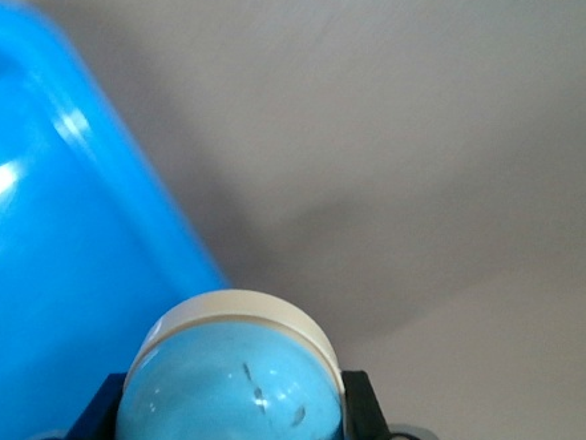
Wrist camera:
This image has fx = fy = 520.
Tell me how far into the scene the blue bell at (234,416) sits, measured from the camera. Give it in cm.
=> 11.3 centimetres
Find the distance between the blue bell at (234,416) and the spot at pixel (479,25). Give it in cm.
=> 17.9 centimetres
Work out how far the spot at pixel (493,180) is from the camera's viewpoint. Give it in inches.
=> 8.9 inches
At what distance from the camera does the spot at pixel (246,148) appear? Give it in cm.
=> 21.3 centimetres
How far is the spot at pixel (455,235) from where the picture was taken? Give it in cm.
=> 23.0 centimetres
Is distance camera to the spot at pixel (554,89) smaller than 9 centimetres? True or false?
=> false
